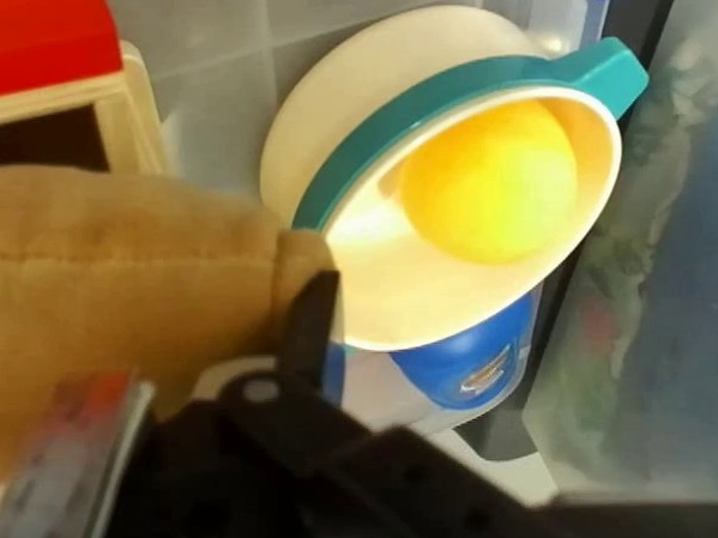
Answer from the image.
depth of the yellow ball seen at <488, 181> (cm)	31.5
depth of the spot at pixel <633, 259> (cm)	50.9
depth of the spot at pixel <356, 294> (cm)	34.5
depth of the spot at pixel <40, 140> (cm)	16.0
depth of the spot at pixel <381, 134> (cm)	26.7
depth of the spot at pixel <536, 124> (cm)	30.9
extra camera distance the spot at pixel <658, 13> compared to the spot at pixel <219, 439> (cm)	32.1
